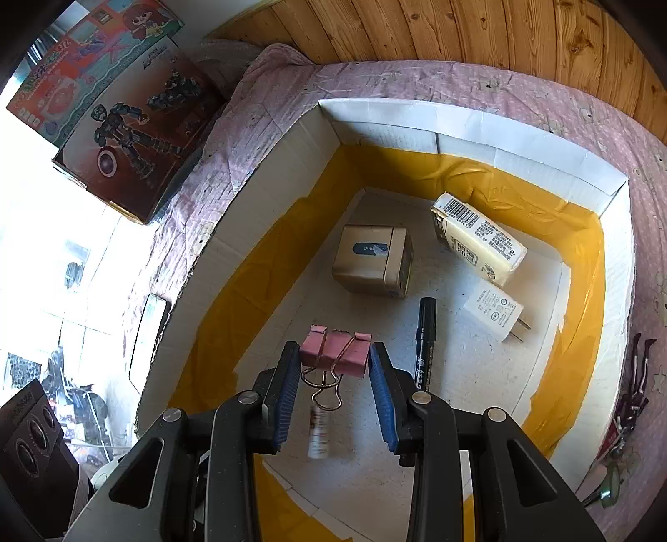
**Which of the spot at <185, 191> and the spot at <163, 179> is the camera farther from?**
the spot at <163, 179>

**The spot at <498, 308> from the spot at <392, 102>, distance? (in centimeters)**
~15.8 centimeters

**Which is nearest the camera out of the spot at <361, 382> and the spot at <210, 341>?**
the spot at <210, 341>

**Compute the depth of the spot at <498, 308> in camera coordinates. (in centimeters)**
~15.6 centimeters

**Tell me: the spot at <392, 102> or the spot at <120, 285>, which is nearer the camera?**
the spot at <392, 102>

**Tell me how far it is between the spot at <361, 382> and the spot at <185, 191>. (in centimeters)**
~48.2 centimeters

